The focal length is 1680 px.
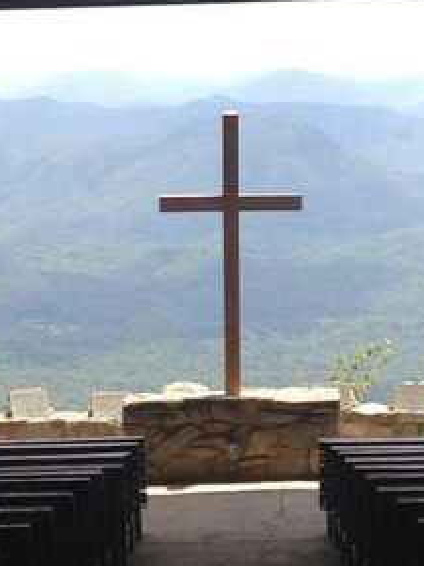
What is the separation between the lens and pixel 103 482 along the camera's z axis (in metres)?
6.63

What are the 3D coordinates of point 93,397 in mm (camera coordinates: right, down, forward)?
(-955, 923, 13473)

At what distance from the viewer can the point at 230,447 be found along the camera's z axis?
11321 millimetres

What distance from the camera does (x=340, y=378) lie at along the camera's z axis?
21116mm

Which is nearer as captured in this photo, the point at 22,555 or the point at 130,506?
the point at 22,555

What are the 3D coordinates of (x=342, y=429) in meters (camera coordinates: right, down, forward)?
(0.97, 1.09, 12.51)

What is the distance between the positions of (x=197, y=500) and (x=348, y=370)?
11242 millimetres

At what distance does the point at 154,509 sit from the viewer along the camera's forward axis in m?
10.0

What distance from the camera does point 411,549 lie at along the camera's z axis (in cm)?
474

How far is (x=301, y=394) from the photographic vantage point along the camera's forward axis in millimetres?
11548

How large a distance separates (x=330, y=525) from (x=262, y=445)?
2912 millimetres

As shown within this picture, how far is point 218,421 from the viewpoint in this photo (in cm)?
1132

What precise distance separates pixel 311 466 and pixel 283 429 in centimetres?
32

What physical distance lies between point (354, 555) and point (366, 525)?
80 centimetres

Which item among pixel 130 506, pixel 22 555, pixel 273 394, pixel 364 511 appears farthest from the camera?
pixel 273 394

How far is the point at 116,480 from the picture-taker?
7176mm

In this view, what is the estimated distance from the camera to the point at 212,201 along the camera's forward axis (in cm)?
1233

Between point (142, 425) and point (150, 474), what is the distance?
1.14 ft

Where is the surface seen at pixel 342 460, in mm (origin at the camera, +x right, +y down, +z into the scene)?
(590, 803, 7624)

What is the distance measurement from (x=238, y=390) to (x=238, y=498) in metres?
1.46

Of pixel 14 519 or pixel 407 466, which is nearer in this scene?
pixel 14 519

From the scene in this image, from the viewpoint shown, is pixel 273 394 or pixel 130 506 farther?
pixel 273 394

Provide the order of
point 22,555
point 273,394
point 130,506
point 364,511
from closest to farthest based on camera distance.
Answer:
point 22,555 → point 364,511 → point 130,506 → point 273,394
